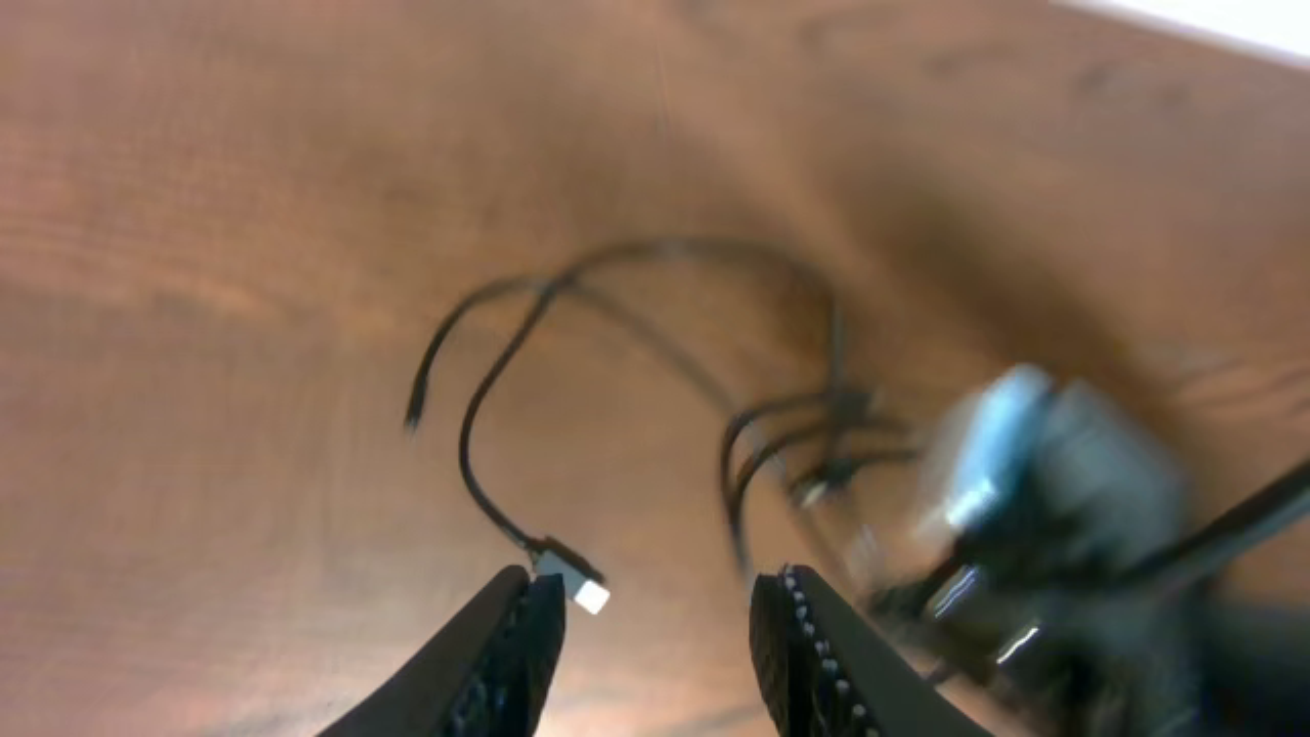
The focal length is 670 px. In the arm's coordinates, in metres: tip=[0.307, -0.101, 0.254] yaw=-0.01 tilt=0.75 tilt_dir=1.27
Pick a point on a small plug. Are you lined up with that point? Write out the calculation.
Small plug: pixel (580, 580)
Where the gripper would land, going straight down: (521, 559)
Gap right in the image: about 0.031 m
Gap up in the image: about -0.010 m
Image right, in the arm's axes = (cos(yaw), sin(yaw)) = (cos(-0.01), sin(-0.01)) = (1.000, -0.010)
Image up, in the arm's axes = (-sin(yaw), cos(yaw)) = (0.010, 1.000)
Move = gap right * image right + gap up * image up = 0.031 * (1.000, -0.010) + (-0.010) * (0.010, 1.000) = (0.031, -0.010) m
New position = tip + move = (0.307, -0.101) + (0.031, -0.010) = (0.338, -0.111) m
Distance to move = sqrt(0.031^2 + (-0.010)^2) = 0.033 m
Lined up (within 0.02 m)? 0.033 >= 0.02, so no
